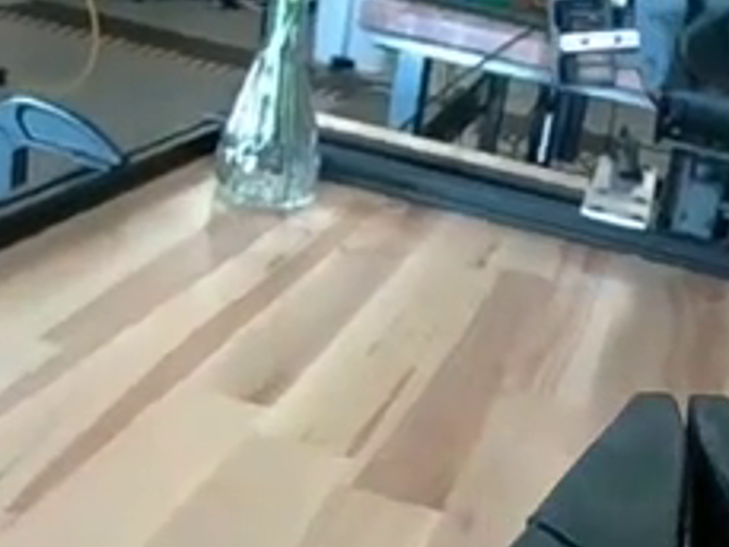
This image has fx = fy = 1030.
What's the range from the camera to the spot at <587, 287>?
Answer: Around 0.670 meters
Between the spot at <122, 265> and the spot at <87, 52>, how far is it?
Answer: Around 4.290 meters
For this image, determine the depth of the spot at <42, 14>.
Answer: Around 5.188 meters
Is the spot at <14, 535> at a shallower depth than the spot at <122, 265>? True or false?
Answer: True
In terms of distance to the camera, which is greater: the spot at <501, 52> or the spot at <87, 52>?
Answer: The spot at <87, 52>
